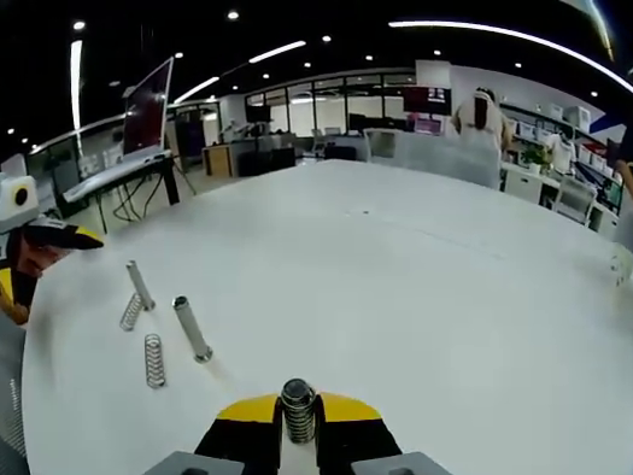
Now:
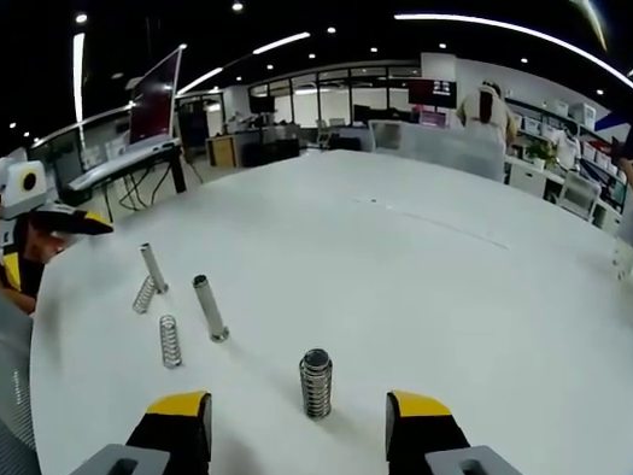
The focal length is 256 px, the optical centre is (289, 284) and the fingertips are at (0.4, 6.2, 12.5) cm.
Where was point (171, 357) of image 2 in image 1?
[155, 377]
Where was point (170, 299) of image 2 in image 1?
[157, 317]
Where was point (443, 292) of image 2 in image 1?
[434, 308]
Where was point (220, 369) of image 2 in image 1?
[202, 390]
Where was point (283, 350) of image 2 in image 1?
[267, 371]
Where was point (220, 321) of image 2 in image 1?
[202, 342]
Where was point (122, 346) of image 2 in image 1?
[109, 363]
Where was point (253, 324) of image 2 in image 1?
[237, 344]
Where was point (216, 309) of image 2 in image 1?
[197, 330]
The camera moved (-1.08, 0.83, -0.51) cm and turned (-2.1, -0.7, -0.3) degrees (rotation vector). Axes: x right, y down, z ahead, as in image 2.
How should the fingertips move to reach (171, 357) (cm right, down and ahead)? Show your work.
In image 1: (155, 377)
Lens distortion: too large to triangulate
Depth by eye ≈ 18.7 cm
Right of the camera ≈ -9.7 cm
Down from the camera ≈ 6.0 cm
From the fingertips = (right, down, depth) - fingertips = (-9.7, 6.0, 18.7) - (0.4, 6.2, 12.5) = (-10.1, -0.2, 6.2) cm
Would closing now pinch that exact spot? no
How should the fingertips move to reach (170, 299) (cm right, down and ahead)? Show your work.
In image 1: (157, 317)
Lens distortion: too large to triangulate
Depth by eye ≈ 25.4 cm
Right of the camera ≈ -12.8 cm
Down from the camera ≈ 1.7 cm
From the fingertips = (right, down, depth) - fingertips = (-12.8, 1.7, 25.4) - (0.4, 6.2, 12.5) = (-13.2, -4.5, 12.9) cm
Would closing now pinch that exact spot? no
